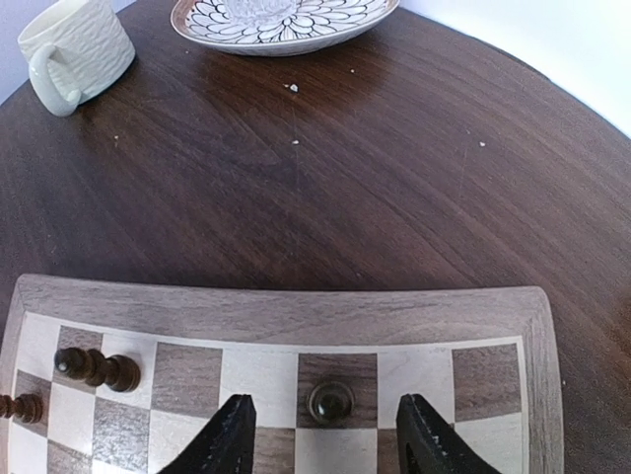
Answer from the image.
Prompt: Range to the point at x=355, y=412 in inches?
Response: 4.4 in.

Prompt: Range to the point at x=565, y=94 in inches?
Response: 9.0 in.

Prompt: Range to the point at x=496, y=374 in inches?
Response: 4.5 in.

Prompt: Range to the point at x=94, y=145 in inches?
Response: 8.5 in.

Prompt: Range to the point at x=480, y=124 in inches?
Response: 8.2 in.

